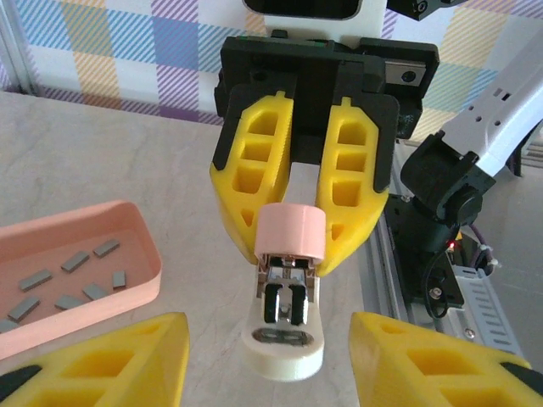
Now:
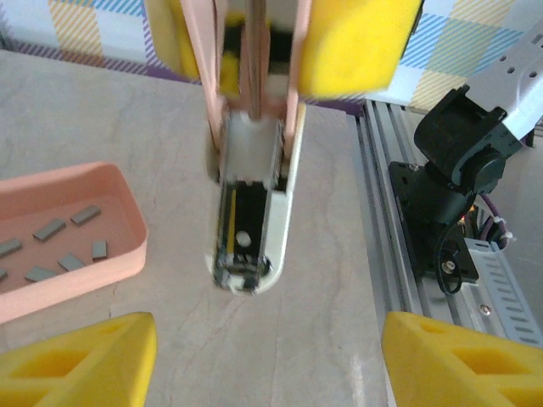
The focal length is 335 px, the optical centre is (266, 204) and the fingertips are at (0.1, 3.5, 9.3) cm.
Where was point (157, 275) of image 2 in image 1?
[170, 302]
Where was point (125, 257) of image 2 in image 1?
[141, 286]
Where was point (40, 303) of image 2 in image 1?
[69, 328]
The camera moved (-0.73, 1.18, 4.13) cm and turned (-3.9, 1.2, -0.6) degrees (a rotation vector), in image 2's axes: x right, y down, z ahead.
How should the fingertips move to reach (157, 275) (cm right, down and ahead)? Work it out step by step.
Match in image 1: (170, 302)
Lens distortion: small
Without the rotation = (170, 302) rotated by (3.9, -1.2, 0.6) degrees = (163, 277)
Parallax in x = 163 - 157 = 6 px, too small to triangulate
Depth ≈ 31.4 cm
Right of the camera = (x - centre x) × depth / focal length = (157 - 266) × 31.4 / 335 = -10.2 cm
Down from the camera = (y - centre y) × depth / focal length = (275 - 204) × 31.4 / 335 = 6.7 cm
Offset = (right, down, depth) - fingertips = (-10.2, 6.7, 31.4) - (0.1, 3.5, 9.3) = (-10.3, 3.2, 22.1) cm
If I closed now, would that point be between the fingertips? no
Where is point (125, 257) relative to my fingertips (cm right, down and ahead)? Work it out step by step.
Match in image 1: (141, 286)
Lens distortion: small
Without the rotation = (141, 286) rotated by (3.9, -1.2, 0.6) degrees = (134, 261)
Parallax in x = 134 - 125 = 9 px, too small to triangulate
Depth ≈ 27.9 cm
Right of the camera ≈ -11.9 cm
Down from the camera ≈ 4.4 cm
Offset = (right, down, depth) - fingertips = (-11.9, 4.4, 27.9) - (0.1, 3.5, 9.3) = (-12.0, 0.9, 18.6) cm
If I closed now, would that point be between the fingertips? no
